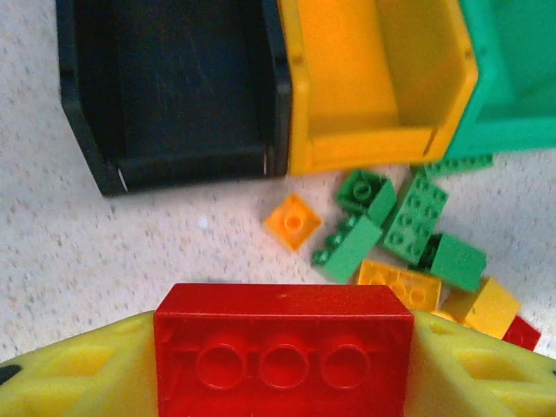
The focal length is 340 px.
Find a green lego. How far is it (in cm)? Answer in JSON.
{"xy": [348, 247], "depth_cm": 23.2}
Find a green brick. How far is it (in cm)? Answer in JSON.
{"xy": [367, 193], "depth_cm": 24.9}
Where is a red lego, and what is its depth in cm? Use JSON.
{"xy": [246, 351], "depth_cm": 7.7}
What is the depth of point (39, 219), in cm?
23.0
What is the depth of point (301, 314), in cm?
7.7
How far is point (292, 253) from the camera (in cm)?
25.6
